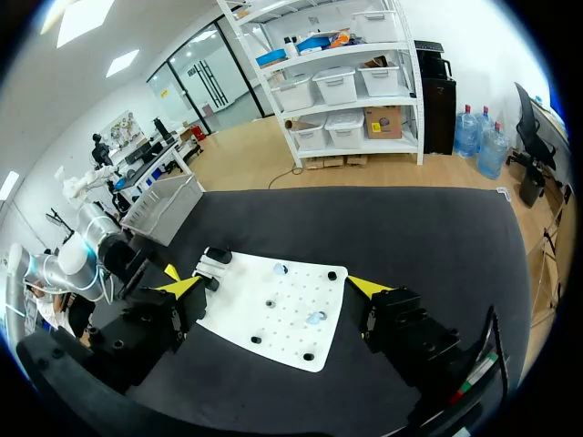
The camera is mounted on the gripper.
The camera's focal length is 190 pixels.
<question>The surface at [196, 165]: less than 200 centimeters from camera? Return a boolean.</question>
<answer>false</answer>
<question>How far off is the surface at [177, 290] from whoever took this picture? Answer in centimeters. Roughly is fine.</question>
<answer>It's 8 centimeters away.</answer>
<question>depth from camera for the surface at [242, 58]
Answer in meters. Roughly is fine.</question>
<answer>2.58 meters.</answer>
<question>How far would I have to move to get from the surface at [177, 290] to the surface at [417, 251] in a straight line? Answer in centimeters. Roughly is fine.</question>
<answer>It comes to 30 centimeters.</answer>
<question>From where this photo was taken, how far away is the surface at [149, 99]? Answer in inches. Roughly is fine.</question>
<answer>The depth is 136 inches.</answer>
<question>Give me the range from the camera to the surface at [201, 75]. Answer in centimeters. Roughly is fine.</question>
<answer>301 centimeters, roughly.</answer>
